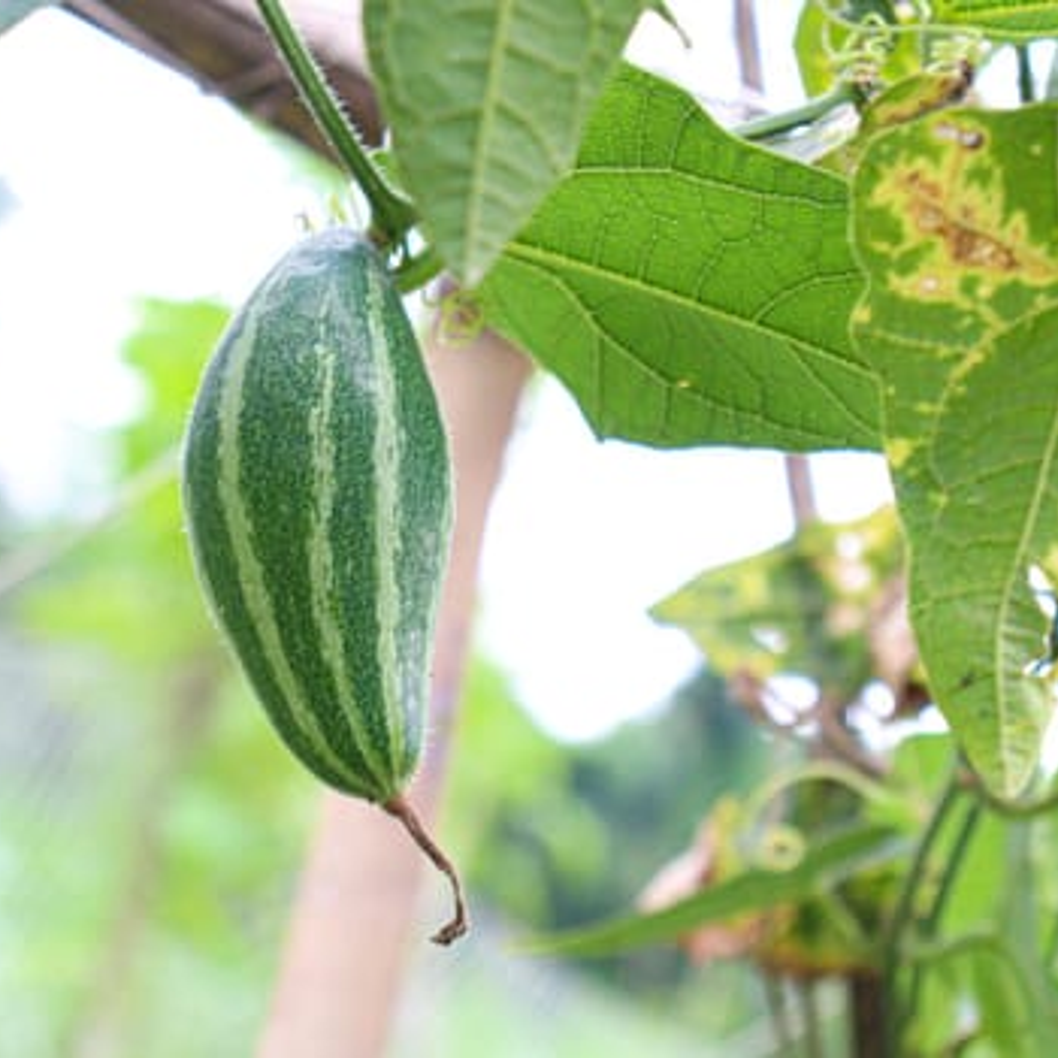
Which is further into the scene, the large green leaf seen at [690, 285] or the green striped gourd seen at [327, 515]? The large green leaf.
What's the z-distance of pixel [935, 506] from the camera? 39.8 cm.
What is the depth value of pixel [690, 249]? 45.2 cm.
Please identify which of pixel [231, 460] and pixel [687, 430] is nearest the camera. Pixel [231, 460].
Pixel [687, 430] from the large green leaf seen at [690, 285], distance? 2.8 cm.
